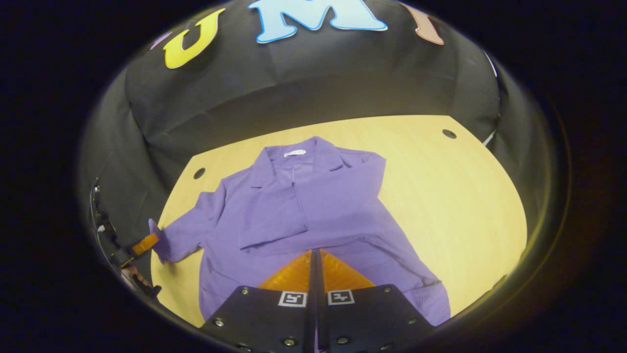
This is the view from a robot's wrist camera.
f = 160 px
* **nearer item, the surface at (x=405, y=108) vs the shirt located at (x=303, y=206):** shirt located at (x=303, y=206)
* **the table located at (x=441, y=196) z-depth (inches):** 4.9
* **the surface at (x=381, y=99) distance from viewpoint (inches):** 8.7
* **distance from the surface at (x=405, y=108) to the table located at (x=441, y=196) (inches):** 8.1
